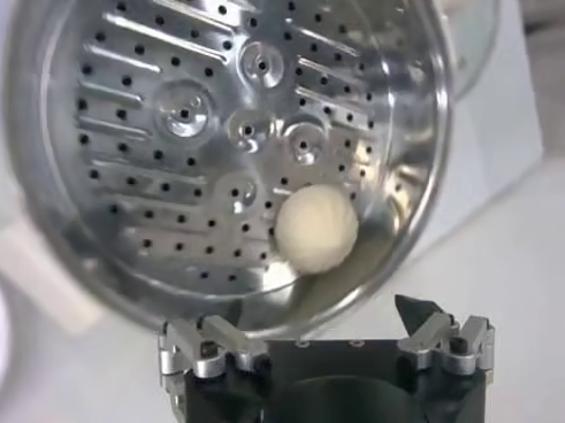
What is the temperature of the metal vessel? The temperature of the vessel cannot be determined from the photo.
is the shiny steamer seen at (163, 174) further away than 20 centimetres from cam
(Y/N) Y.
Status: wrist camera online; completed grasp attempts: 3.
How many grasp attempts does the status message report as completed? 3 grasp attempts.
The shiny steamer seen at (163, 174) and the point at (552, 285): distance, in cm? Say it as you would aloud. Forty-seven centimetres.
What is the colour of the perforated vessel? Shiny silver.
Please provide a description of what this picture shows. A pale, round item rests inside a shiny, perforated metal vessel on a light surface, with the dark and silver parts of a gripper visible at the bottom edge.
